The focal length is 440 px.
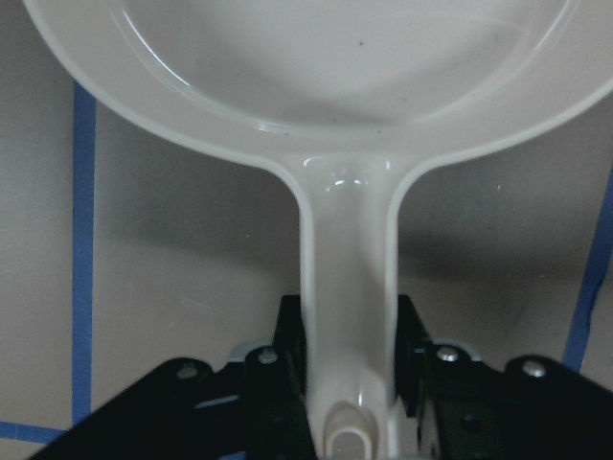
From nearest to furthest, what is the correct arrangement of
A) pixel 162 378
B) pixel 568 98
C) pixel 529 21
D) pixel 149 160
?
pixel 162 378 → pixel 568 98 → pixel 529 21 → pixel 149 160

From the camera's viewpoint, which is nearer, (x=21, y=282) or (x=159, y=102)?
(x=159, y=102)

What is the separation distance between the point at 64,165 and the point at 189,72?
3.34 inches

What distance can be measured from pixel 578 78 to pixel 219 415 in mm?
142

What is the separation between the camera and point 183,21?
0.163 m

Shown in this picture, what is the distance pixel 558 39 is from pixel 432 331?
13.1 centimetres

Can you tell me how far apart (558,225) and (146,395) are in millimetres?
189

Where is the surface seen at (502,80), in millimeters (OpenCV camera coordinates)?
(71, -55, 165)

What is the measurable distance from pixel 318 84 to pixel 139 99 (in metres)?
0.068

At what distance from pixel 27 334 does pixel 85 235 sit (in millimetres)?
58

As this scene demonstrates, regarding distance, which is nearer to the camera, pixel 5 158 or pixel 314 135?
pixel 314 135

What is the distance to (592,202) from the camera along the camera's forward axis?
202 mm

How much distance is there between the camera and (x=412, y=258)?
0.207 meters

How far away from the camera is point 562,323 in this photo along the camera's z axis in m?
0.208

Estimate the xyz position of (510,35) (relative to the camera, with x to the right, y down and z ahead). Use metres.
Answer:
(0.074, -0.072, 0.164)

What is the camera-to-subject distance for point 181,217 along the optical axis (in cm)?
20.9

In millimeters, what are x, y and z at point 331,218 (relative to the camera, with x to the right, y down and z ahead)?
(7, -3, 143)

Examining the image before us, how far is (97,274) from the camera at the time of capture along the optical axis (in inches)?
8.37

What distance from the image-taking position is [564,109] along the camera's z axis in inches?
5.13

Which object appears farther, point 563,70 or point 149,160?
point 149,160

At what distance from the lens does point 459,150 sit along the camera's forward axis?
0.442 feet

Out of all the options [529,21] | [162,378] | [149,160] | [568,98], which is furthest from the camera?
[149,160]

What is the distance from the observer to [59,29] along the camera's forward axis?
0.130 m
